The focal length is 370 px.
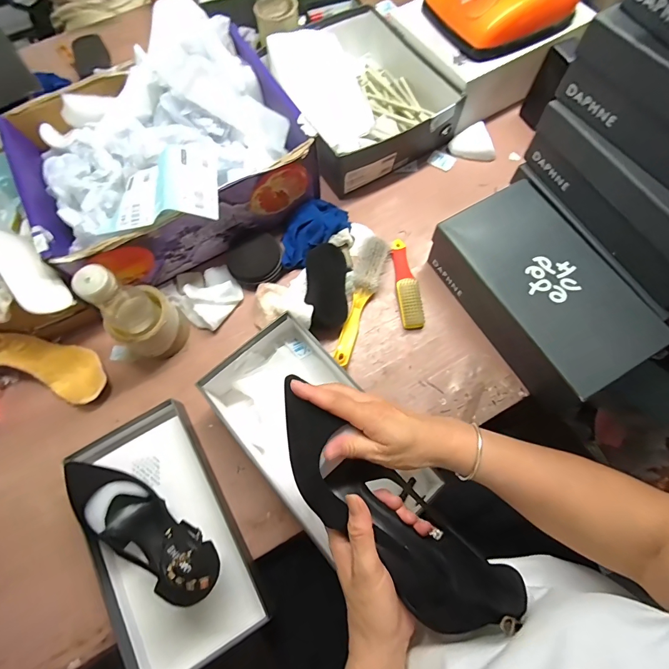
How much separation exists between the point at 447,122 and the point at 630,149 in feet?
0.970

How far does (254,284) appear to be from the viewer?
0.599 meters

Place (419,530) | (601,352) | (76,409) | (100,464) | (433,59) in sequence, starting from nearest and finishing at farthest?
1. (419,530)
2. (601,352)
3. (100,464)
4. (76,409)
5. (433,59)

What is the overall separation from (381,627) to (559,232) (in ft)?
1.717

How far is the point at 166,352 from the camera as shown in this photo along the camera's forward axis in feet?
1.911

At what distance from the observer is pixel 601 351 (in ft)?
1.513

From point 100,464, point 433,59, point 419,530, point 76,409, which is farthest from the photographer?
point 433,59

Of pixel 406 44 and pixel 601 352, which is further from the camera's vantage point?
pixel 406 44

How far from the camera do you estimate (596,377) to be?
0.444 meters

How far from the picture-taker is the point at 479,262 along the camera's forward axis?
1.676 ft

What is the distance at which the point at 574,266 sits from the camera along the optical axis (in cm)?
50.4

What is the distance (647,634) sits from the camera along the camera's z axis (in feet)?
0.677

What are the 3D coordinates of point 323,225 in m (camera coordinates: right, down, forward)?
(-0.018, -0.175, 0.597)

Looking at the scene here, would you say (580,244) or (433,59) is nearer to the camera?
(580,244)

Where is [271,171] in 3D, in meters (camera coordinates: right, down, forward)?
(-0.091, -0.234, 0.531)

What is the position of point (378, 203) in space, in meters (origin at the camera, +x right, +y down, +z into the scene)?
(0.080, -0.239, 0.678)

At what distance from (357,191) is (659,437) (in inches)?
32.19

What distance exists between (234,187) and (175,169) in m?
0.079

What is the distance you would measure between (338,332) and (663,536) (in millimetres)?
414

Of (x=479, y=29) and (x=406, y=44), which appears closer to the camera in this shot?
(x=479, y=29)

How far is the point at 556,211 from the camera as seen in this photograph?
53.7 centimetres

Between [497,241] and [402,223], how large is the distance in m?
0.181

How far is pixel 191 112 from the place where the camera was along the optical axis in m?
0.577
